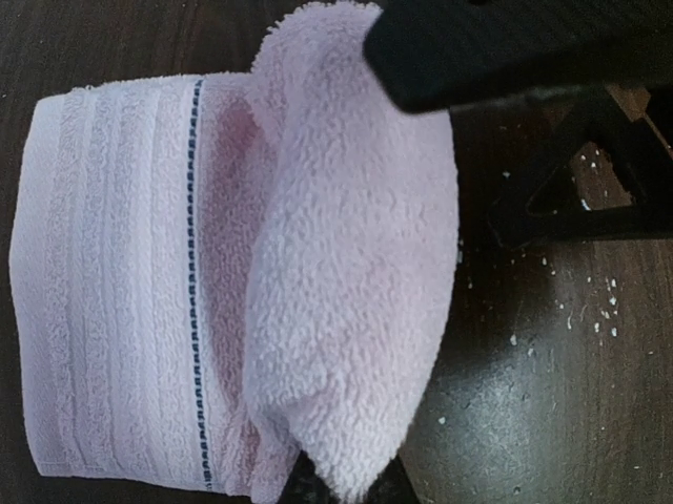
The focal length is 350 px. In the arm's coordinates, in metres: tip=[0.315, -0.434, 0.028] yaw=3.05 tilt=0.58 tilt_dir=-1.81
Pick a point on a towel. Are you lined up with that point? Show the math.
Towel: pixel (232, 257)
Spot straight below the gripper: (349, 445)
Error right in the picture: about -0.035 m
Error up in the picture: about 0.055 m
Picture right, in the arm's axes = (cos(yaw), sin(yaw)) = (cos(3.05), sin(3.05)) = (-0.996, 0.091)
Picture up, in the arm's axes = (-sin(yaw), cos(yaw)) = (-0.091, -0.996)
Move = error right * picture right + error up * picture up = -0.035 * (-0.996, 0.091) + 0.055 * (-0.091, -0.996) = (0.030, -0.058) m
Goal = tip + move = (0.315, -0.434) + (0.030, -0.058) = (0.345, -0.492) m
Length of the move = sqrt(0.030^2 + (-0.058)^2) = 0.065 m
Lined up (within 0.02 m)? 0.065 >= 0.02, so no
